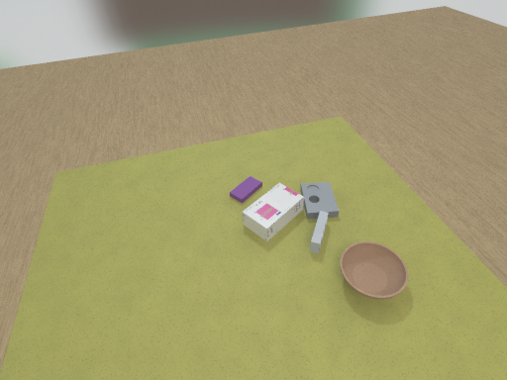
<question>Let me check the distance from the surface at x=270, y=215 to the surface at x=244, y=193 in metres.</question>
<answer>0.14</answer>
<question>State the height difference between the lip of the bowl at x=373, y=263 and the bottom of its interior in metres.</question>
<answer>0.04</answer>
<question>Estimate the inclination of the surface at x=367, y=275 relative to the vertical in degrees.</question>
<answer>90</answer>
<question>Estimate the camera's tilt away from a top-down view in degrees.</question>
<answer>47</answer>
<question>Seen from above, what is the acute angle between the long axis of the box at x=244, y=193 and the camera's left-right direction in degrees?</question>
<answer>50</answer>
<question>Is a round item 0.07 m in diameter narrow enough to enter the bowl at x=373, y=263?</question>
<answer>Yes</answer>
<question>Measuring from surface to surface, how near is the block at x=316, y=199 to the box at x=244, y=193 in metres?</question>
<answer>0.11</answer>
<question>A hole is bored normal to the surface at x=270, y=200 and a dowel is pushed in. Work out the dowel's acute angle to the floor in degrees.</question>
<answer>90</answer>
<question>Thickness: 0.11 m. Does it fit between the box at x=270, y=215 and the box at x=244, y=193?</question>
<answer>No</answer>
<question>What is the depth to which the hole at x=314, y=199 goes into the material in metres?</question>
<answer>0.02</answer>
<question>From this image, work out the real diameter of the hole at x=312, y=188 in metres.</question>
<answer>0.03</answer>
